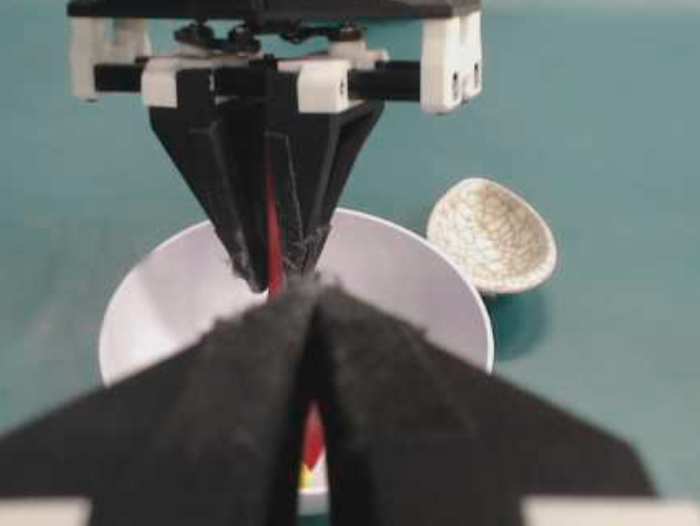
1. Tell me the distance from the viewpoint to the bowl located at (397, 281). (Unit: centimeters)
45.9
2. distance the spot at pixel (38, 183) and the spot at pixel (65, 78)
(Unit: centimeters)
10.3
3. How far from the camera would you say the spot at pixel (358, 508) is, in centimeters?
6.7
